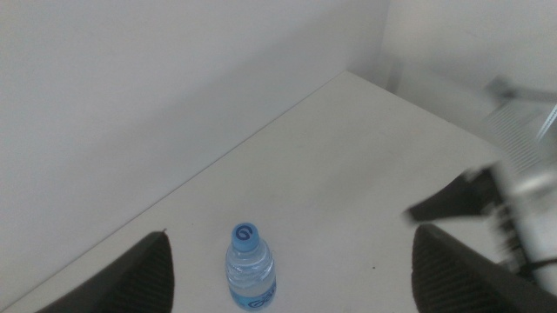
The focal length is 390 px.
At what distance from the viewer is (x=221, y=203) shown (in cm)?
70.2

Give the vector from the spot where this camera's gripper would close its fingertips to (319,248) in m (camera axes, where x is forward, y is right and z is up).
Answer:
(0.507, 0.061, -0.114)

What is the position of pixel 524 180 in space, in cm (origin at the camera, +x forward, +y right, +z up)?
(28.1, 17.4, -1.7)

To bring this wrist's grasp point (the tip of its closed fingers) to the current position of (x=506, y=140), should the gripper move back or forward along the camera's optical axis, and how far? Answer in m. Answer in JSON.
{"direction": "forward", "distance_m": 0.261}

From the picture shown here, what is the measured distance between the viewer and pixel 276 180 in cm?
72.8

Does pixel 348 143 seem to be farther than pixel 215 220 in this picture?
Yes

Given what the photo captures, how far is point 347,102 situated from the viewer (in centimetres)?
86.1

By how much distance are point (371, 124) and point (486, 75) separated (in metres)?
0.276

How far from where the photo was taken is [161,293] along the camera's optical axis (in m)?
0.109

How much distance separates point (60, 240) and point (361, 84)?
0.663 meters

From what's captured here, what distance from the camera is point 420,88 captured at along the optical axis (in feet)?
3.227

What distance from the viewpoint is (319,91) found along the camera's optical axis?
2.927ft

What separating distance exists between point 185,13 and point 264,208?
338 mm

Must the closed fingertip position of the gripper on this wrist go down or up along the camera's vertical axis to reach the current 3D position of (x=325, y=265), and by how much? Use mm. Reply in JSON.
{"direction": "down", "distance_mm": 136}

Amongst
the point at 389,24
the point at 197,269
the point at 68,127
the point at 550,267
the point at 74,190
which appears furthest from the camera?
the point at 389,24

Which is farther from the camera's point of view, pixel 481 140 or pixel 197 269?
pixel 481 140

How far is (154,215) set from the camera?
2.272ft

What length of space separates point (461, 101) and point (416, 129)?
21.7 centimetres

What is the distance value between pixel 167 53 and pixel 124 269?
1.616ft

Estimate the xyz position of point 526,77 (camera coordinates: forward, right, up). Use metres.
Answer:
(0.782, 0.490, 0.157)

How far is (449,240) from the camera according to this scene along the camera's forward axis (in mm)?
104

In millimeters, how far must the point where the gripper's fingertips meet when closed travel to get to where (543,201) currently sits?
238

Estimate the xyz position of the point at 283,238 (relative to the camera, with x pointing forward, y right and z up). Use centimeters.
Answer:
(64.4, 0.7, -13.4)

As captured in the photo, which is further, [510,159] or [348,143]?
[348,143]

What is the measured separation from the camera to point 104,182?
0.580 meters

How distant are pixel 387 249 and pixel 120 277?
576 mm

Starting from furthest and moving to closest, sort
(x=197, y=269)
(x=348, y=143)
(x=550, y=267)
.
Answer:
(x=348, y=143) > (x=197, y=269) > (x=550, y=267)
